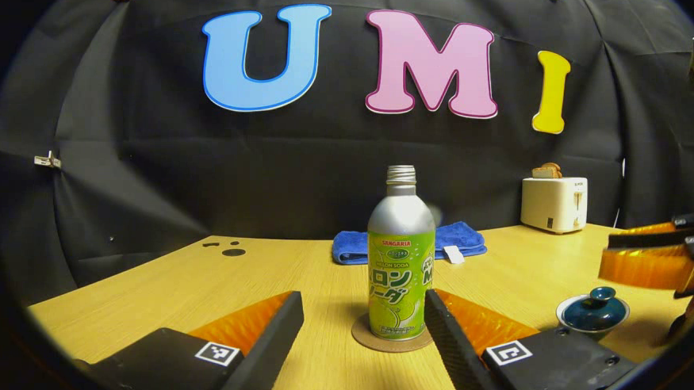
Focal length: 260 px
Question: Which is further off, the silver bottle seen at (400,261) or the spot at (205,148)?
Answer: The spot at (205,148)

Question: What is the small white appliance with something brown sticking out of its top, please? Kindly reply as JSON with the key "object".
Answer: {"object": "toaster"}

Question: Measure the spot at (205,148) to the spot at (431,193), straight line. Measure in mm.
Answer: 565 mm

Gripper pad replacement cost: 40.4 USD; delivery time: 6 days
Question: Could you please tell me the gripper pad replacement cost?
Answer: The gripper pad replacement cost is 40.4 USD.

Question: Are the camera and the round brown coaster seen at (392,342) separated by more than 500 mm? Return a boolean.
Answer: False

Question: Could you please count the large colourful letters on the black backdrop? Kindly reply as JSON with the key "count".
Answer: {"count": 3}

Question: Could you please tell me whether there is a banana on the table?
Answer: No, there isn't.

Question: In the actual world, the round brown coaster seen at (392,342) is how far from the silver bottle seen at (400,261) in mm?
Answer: 101 mm

